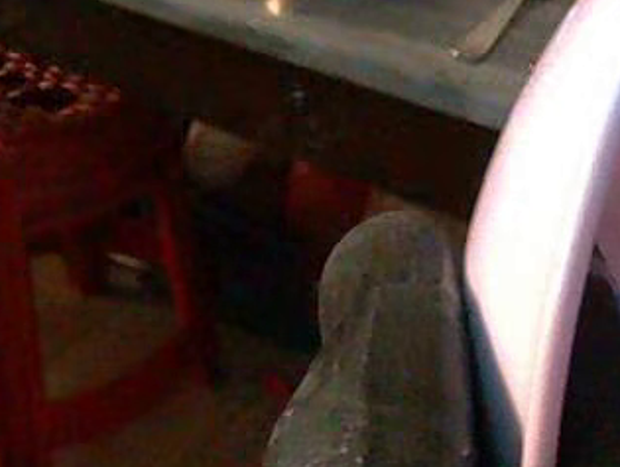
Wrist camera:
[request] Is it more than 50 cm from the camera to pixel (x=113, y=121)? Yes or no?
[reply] yes
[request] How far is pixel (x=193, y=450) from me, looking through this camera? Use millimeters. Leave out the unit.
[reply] 1099
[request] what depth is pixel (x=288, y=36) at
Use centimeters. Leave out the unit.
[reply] 41.5
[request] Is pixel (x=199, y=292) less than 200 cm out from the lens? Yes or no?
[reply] yes
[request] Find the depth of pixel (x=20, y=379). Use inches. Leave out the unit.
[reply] 34.8
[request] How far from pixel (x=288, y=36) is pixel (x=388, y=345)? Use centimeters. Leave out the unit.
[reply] 36.7
